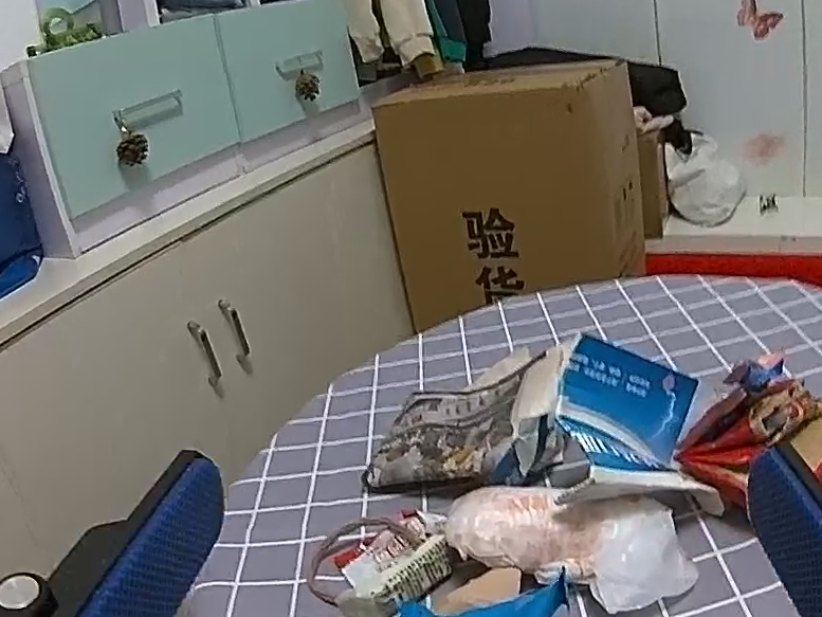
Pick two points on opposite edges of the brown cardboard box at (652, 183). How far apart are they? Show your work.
Real span ≈ 25.3 cm
Edges: (651, 131), (655, 237)
Apparent span = sqrt((655 - 651)^2 + (237 - 131)^2) = 106 px
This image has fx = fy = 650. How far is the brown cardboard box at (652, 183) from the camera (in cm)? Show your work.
Depth = focal length * real span / apparent span = 650 * 25.3 / 106 = 155.1 cm
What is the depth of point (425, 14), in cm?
134.7
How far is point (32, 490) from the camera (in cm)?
63.1
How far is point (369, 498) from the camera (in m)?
0.398
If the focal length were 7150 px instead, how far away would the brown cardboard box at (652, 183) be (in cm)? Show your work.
Depth = focal length * real span / apparent span = 7150 * 25.3 / 106 = 1706.6 cm
